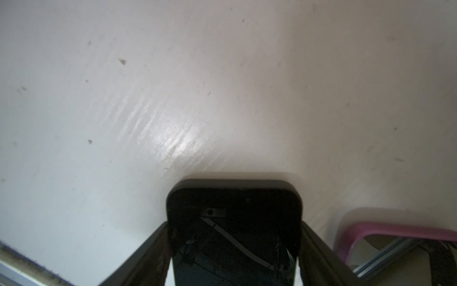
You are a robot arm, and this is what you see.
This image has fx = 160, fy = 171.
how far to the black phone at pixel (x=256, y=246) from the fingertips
around 0.015 m
